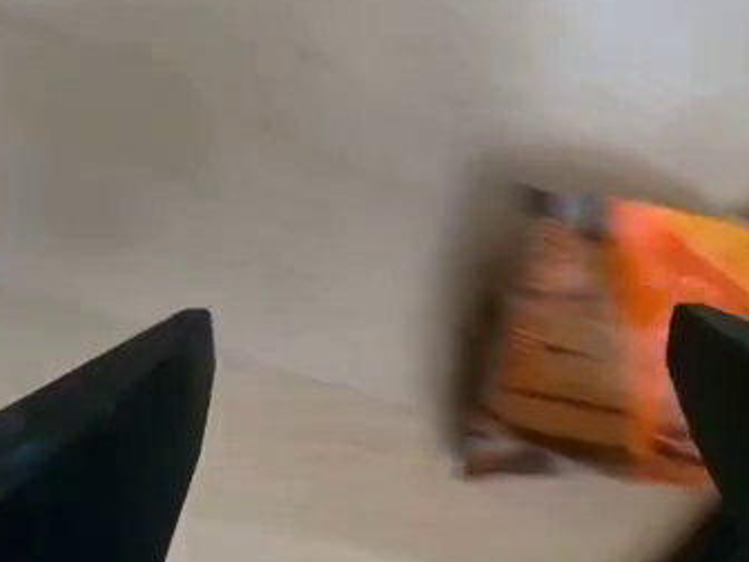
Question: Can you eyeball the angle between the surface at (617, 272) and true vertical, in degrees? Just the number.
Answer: 63

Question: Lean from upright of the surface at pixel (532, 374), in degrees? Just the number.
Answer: 57

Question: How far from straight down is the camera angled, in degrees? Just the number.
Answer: 35

